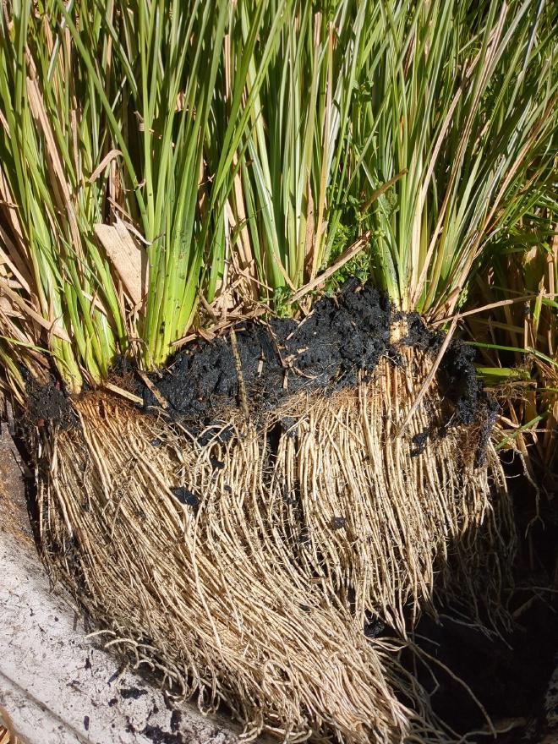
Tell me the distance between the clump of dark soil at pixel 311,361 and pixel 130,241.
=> 14 cm
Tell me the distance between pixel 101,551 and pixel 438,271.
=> 31 cm
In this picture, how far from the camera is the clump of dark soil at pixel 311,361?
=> 52 cm
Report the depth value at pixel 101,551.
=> 55 cm
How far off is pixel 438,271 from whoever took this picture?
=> 53 cm
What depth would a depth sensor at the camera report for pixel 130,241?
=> 49 cm
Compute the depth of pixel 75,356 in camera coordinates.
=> 52 cm
